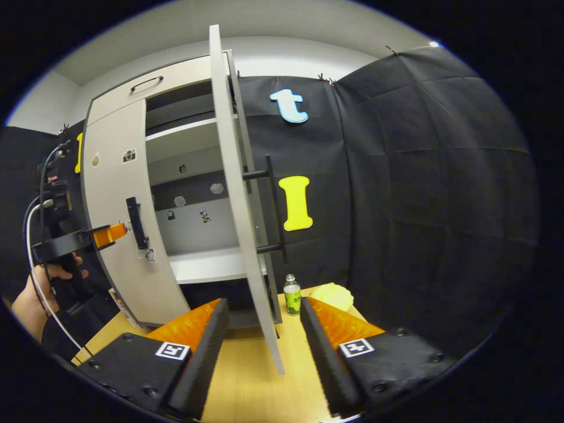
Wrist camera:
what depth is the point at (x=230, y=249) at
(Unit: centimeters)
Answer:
69.7 cm.
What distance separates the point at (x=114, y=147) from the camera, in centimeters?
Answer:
Close to 32.4 cm.
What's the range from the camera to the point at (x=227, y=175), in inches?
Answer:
Around 6.6 in.
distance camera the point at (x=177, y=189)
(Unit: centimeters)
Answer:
It's about 69.1 cm away.
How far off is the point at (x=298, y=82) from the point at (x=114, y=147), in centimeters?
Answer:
roughly 105.0 cm
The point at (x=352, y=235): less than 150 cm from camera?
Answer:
yes
